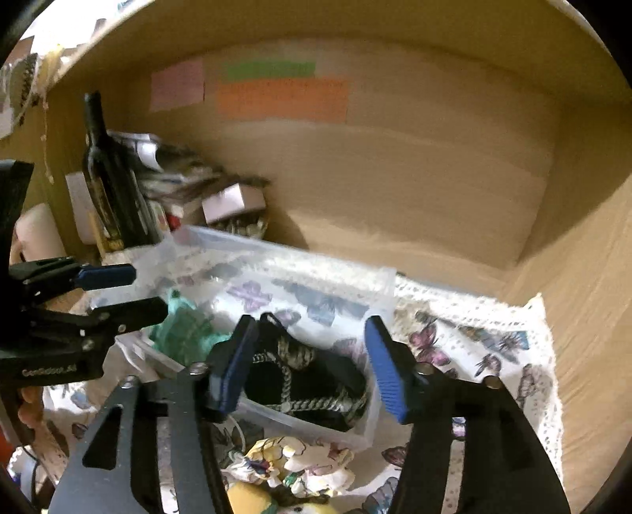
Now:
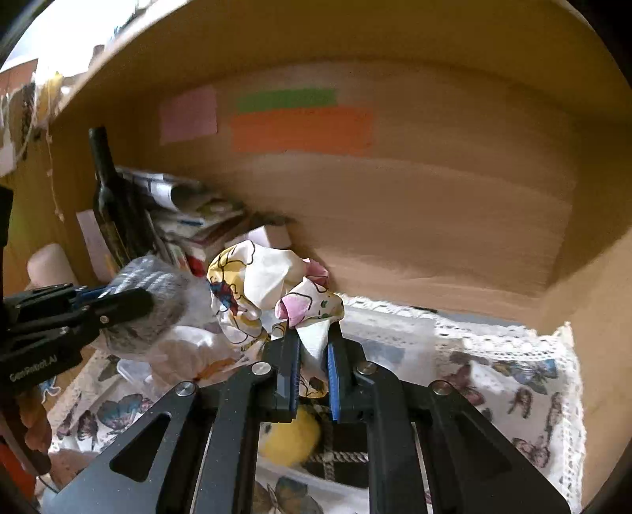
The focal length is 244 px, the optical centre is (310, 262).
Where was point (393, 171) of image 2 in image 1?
[364, 138]
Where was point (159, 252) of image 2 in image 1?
[141, 209]
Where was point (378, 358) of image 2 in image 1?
[342, 311]
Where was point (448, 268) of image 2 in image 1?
[416, 234]
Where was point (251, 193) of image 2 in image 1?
[231, 157]
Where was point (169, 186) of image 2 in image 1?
[154, 145]
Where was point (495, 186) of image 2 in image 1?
[464, 158]
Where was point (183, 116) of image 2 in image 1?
[172, 85]
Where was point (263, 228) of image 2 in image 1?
[238, 187]
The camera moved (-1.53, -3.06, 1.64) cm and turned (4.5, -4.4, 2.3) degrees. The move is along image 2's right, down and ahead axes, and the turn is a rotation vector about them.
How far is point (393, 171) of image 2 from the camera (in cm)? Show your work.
Same point in image 1: (364, 138)
Lens distortion: too large to triangulate
Depth by eye ≈ 27.9 cm
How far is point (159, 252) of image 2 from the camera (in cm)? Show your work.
Same point in image 1: (141, 209)
Lens distortion: too large to triangulate
Depth by eye ≈ 30.9 cm
